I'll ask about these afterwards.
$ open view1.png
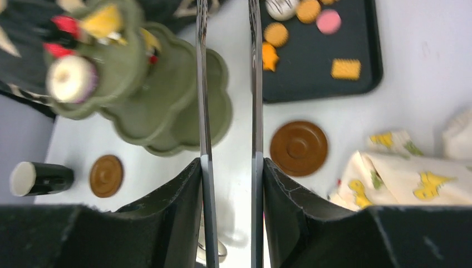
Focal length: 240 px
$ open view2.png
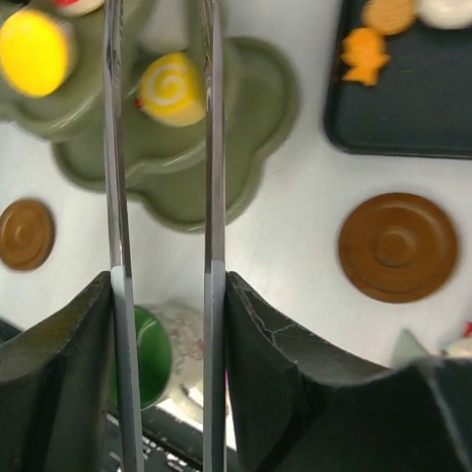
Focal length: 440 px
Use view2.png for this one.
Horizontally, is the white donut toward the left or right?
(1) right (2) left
1
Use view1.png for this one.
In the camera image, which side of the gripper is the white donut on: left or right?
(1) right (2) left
2
